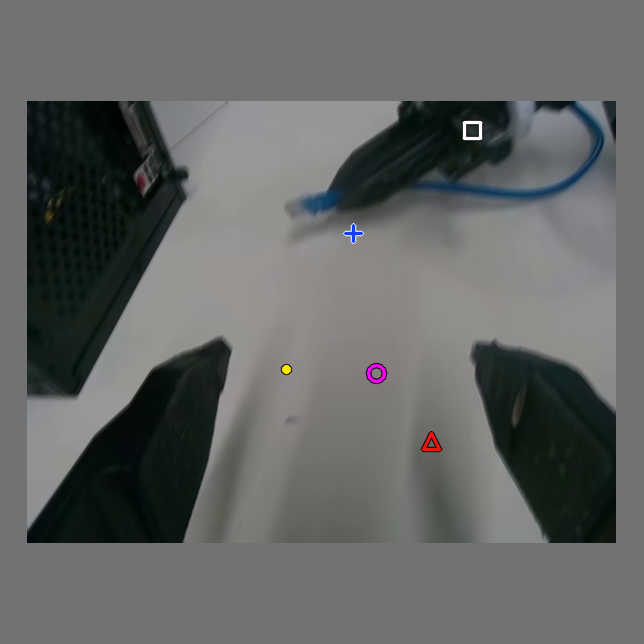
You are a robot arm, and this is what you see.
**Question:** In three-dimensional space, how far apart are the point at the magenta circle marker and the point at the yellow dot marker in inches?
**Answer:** 1.7 inches

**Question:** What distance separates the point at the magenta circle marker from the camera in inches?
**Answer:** 7.0 inches

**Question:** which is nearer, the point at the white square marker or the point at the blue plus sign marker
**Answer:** the point at the white square marker

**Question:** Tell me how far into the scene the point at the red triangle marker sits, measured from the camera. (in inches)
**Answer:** 6.0 inches

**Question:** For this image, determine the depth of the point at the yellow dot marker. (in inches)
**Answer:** 7.2 inches

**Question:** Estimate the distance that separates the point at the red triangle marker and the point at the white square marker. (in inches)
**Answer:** 6.4 inches

